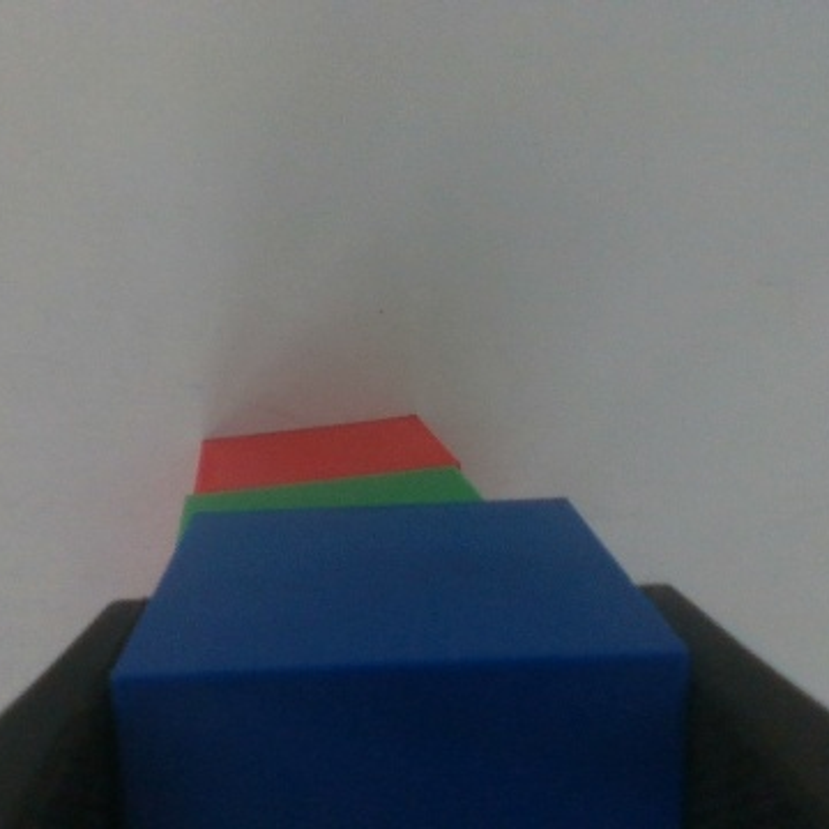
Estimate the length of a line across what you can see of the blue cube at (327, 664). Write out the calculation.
Actual span ≈ 5.4 cm
Endpoints: (118, 664), (687, 664)
Span in the image = 687 − 118 = 569 px
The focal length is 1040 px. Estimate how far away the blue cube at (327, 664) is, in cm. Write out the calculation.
Distance = focal length × actual span / span in the image = 1040 × 5.4 / 569 = 9.9 cm
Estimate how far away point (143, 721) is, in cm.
9.9
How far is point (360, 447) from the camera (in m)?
0.238
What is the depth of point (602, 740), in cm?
10.1
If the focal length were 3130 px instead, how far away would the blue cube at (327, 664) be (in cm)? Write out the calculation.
Distance = focal length × actual span / span in the image = 3130 × 5.4 / 569 = 29.7 cm
